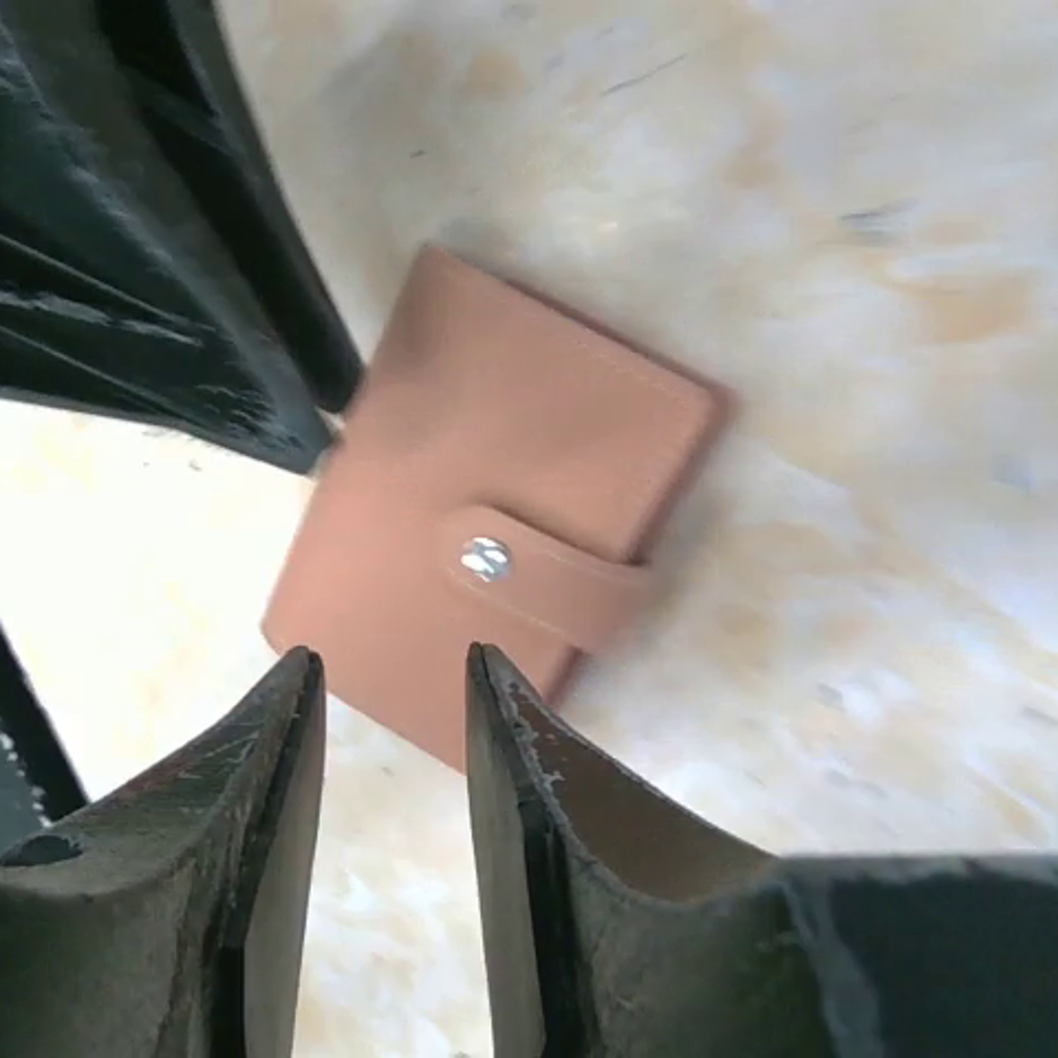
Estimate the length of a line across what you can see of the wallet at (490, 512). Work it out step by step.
Real size: about 10.3 cm
Opposite edges: (385, 725), (583, 326)
Size in the image = sqrt((583 - 385)^2 + (725 - 326)^2) = 445 px
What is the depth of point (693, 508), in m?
0.215
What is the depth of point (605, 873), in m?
0.067
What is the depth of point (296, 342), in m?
0.184
